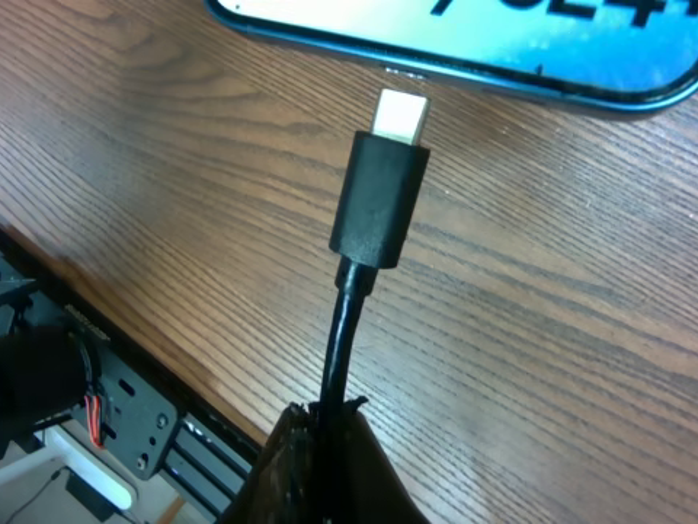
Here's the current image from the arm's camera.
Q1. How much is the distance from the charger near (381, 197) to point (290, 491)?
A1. The distance from the charger near (381, 197) to point (290, 491) is 4.9 cm.

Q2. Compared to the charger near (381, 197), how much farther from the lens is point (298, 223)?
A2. The depth of point (298, 223) exceeds that of the charger near (381, 197) by 20.6 cm.

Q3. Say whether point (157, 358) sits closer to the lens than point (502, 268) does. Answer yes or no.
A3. no

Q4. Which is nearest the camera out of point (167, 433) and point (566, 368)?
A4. Of point (167, 433) and point (566, 368), the lower depth value goes to point (566, 368).

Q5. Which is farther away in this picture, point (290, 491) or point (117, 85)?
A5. In this photo, of point (290, 491) and point (117, 85), the more distant one is point (117, 85).

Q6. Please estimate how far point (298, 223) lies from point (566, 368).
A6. The Euclidean distance from point (298, 223) to point (566, 368) measures 17.0 cm.

